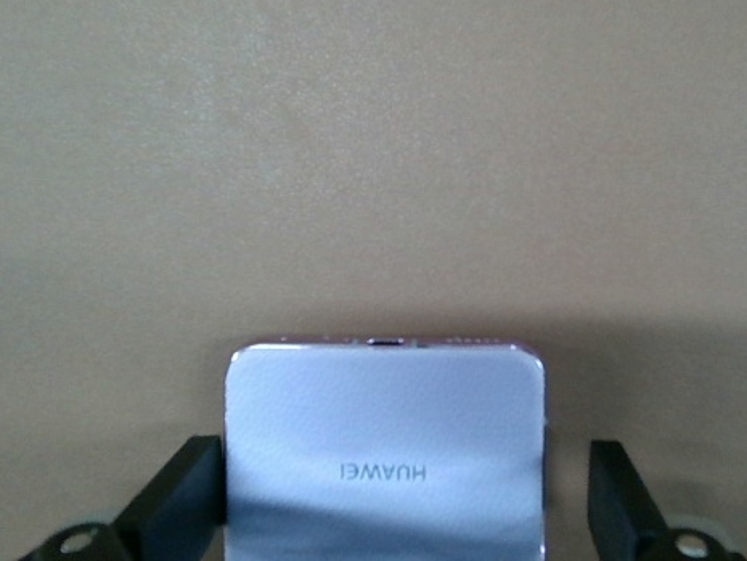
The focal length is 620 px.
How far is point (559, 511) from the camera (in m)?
0.158
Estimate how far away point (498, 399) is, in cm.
13.7
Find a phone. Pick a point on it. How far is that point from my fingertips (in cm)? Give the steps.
Where the fingertips would meet: pixel (412, 455), depth ≈ 16.4 cm
Phone: pixel (383, 458), depth ≈ 13.6 cm
Forward = object depth − fingertip depth = 13.6 − 16.4 = -2.8 cm
Right of the fingertips ≈ -0.5 cm
Down from the fingertips ≈ -0.9 cm
Total distance = √(forward² + right² + down²) = √((-2.8)² + (-0.5)² + (-0.9)²) = 3.0 cm
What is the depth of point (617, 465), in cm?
13.3
